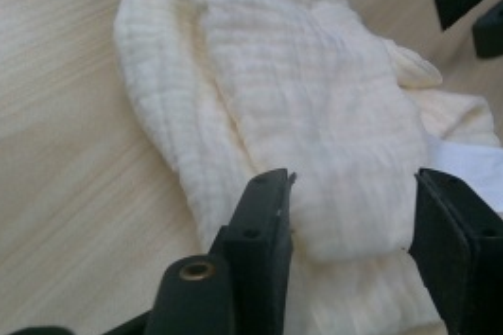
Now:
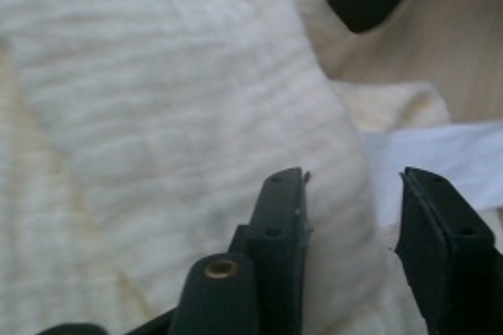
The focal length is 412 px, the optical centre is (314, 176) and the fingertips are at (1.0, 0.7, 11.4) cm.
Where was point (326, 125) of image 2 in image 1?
[404, 117]
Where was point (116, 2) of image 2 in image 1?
[275, 2]
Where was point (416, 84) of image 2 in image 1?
[476, 97]
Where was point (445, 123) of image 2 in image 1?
[488, 136]
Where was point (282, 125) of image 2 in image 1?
[374, 111]
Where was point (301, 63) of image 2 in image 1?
[386, 80]
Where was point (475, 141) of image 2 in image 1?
out of view
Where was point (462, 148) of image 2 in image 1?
[494, 165]
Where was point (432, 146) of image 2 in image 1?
[471, 158]
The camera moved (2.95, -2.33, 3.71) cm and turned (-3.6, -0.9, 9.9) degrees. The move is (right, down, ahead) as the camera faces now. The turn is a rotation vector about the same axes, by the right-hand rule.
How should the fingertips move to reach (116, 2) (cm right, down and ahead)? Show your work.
Same point in image 1: (275, 2)
Lens distortion: small
Without the rotation = (275, 2) rotated by (3.6, 0.9, -9.9) degrees = (248, -20)
Parallax in x = 248 − 116 = 132 px
Pixels from centre = 248 − 314 = -66 px
Depth = (focal length × move right − pixels from centre × move ahead) ÷ parallax = (412 × 2.95 − (-66) × 3.71) ÷ 132 = (1215.4 − (-244.86)) ÷ 132 = 1460.26 ÷ 132 = 11.1 cm
Right of the camera = (x − centre x) × depth ÷ focal length = (116 − 314) × 11.1 ÷ 412 = -5.3 cm
Down from the camera = (y − centre y) × depth ÷ focal length = (2 − 176) × 11.1 ÷ 412 = -4.7 cm
From the fingertips = (right, down, depth) − fingertips = (-5.3, -4.7, 11.1) − (1.0, 0.7, 11.4) = (-6.3, -5.4, -0.3) cm
If I closed now, would that point be between the fingertips? no
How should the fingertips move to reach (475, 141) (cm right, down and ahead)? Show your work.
Same point in image 1: out of view, so can't triangulate
Estimated depth ≈ 14.3 cm
Right of the camera = (x − centre x) × depth ÷ focal length = (475 − 314) × 14.3 ÷ 412 = 5.6 cm
Down from the camera = (y − centre y) × depth ÷ focal length = (141 − 176) × 14.3 ÷ 412 = -1.2 cm
From the fingertips = (right, down, depth) − fingertips = (5.6, -1.2, 14.3) − (1.0, 0.7, 11.4) = (4.6, -1.9, 2.9) cm
If I closed now, would that point be between the fingertips? no
